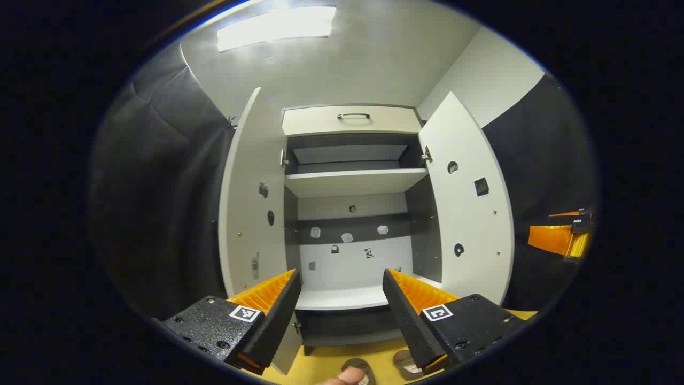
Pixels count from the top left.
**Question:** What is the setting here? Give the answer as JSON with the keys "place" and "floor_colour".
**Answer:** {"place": "indoors", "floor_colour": "yellow"}

**Question:** Of the surface at [330, 325] and the surface at [356, 96], which one is farther from the camera?
**Answer:** the surface at [356, 96]

**Question:** Taking depth into account, what's the distance between the cabinet at pixel [352, 184] and the surface at [283, 112]? Use millimeters.
**Answer:** 425 millimetres

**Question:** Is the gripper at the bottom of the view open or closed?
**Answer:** It is open.

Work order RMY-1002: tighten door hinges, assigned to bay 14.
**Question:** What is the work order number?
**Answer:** RMY-1002

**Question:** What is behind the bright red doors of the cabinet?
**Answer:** The doors are white, not red; there are shelves behind them.

